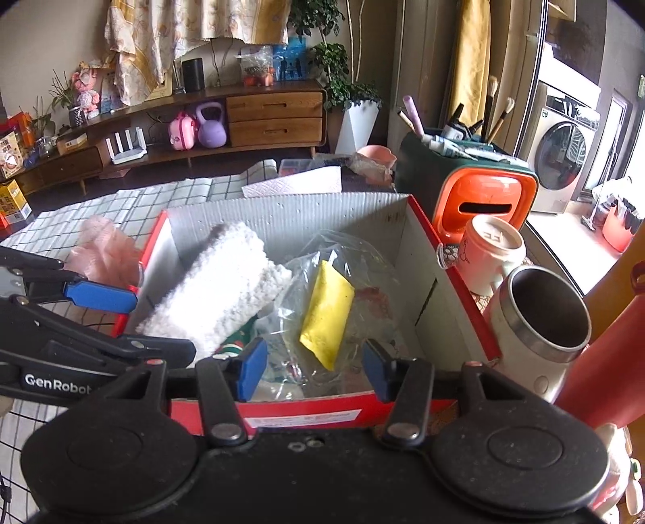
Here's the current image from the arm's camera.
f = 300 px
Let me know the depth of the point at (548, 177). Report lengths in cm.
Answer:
129.9 cm
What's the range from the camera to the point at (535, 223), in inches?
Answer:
54.8 in
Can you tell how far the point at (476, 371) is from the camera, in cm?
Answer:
8.8 cm
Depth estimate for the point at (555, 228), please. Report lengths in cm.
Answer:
138.3 cm
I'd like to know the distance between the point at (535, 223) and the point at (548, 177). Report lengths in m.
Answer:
0.295 m
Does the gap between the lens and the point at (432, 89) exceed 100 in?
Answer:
no
